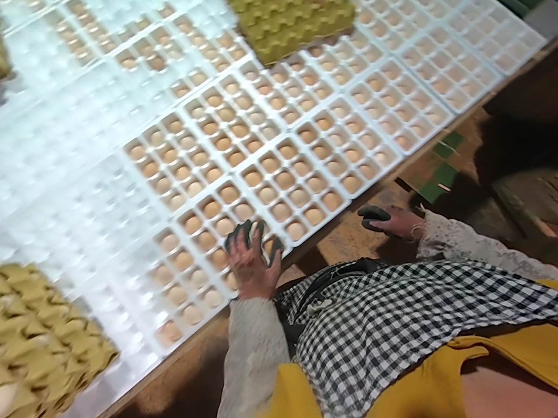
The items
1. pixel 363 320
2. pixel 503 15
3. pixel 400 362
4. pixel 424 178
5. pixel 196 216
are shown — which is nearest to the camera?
pixel 400 362

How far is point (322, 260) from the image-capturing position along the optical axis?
1.408 meters

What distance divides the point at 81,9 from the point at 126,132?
0.457 meters

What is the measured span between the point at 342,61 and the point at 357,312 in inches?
27.06

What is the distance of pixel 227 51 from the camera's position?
688 millimetres

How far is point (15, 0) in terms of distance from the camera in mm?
750

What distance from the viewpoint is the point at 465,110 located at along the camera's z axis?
0.687m

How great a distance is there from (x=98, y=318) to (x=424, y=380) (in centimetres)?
63.4

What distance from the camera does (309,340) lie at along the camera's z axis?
0.280m

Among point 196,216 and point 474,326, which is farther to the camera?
point 196,216

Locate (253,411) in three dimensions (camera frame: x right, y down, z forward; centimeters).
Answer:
(-3.3, 26.7, 31.9)

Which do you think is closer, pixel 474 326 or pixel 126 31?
pixel 474 326

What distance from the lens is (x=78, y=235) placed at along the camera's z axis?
23.53 inches

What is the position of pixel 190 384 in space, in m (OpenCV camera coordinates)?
(-0.479, 0.949, 1.311)

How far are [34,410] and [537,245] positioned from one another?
176.7cm

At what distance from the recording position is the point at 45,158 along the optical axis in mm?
639

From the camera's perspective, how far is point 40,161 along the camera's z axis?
63.7cm

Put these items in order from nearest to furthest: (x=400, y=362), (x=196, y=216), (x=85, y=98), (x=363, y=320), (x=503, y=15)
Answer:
(x=400, y=362) < (x=363, y=320) < (x=196, y=216) < (x=85, y=98) < (x=503, y=15)

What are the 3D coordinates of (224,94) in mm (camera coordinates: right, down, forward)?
(-150, -312, 662)

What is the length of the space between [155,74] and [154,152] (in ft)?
0.799

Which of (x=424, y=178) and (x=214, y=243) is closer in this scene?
(x=214, y=243)

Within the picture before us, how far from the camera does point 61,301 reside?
513 millimetres

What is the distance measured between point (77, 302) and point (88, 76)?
600 mm
